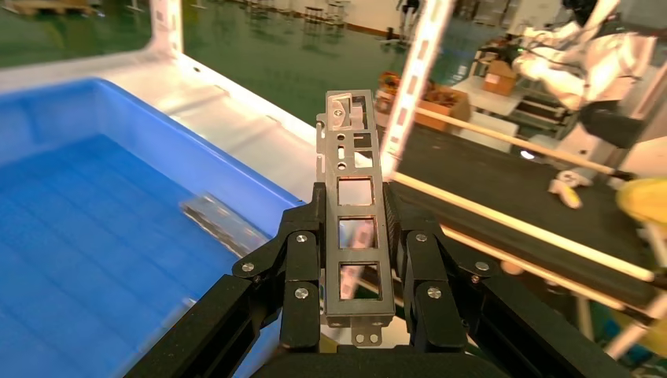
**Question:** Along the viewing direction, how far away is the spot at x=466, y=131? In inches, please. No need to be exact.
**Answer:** 74in

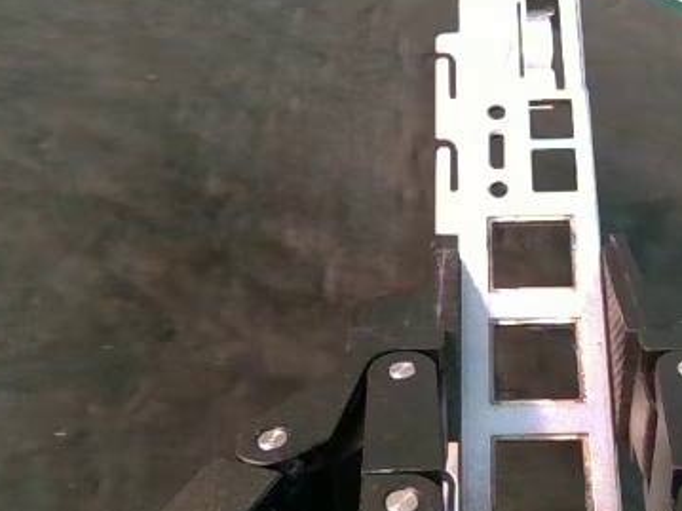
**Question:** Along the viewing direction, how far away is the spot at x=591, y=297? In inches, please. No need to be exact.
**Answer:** 6in

